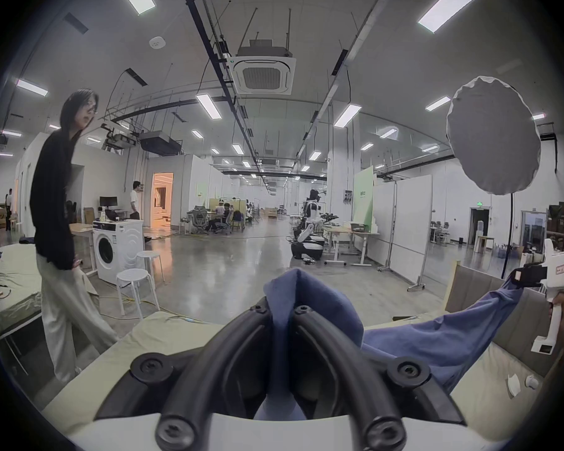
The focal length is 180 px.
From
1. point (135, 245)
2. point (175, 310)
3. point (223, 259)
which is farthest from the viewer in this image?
point (223, 259)

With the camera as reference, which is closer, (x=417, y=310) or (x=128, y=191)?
(x=417, y=310)

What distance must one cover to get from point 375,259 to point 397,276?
0.852m

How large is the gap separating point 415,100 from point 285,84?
4.839 m

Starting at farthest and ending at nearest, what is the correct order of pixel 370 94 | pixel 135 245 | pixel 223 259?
pixel 370 94, pixel 223 259, pixel 135 245

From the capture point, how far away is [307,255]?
3.851 metres

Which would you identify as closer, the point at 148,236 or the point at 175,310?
the point at 175,310

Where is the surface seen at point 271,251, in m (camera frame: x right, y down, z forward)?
(-0.285, 0.672, 4.586)

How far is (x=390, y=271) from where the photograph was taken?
309.6cm

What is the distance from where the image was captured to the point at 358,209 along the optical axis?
404.6cm

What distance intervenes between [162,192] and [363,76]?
27.448 feet

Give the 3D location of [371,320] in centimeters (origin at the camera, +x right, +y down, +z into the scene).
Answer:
(95.8, 103.0, 158.2)

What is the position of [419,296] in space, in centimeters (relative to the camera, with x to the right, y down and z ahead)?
(200.5, 105.8, 194.3)

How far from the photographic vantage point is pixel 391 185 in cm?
313.0

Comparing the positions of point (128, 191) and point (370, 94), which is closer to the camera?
point (370, 94)

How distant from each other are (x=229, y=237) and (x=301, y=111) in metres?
5.426

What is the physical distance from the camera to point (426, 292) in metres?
2.033

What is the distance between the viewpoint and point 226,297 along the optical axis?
6.679 feet

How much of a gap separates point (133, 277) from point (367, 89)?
22.823ft

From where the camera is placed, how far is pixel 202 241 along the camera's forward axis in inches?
200.76

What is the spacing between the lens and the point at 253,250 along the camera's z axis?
14.791 feet

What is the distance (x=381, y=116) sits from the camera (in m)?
5.497

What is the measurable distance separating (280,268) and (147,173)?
6913 mm
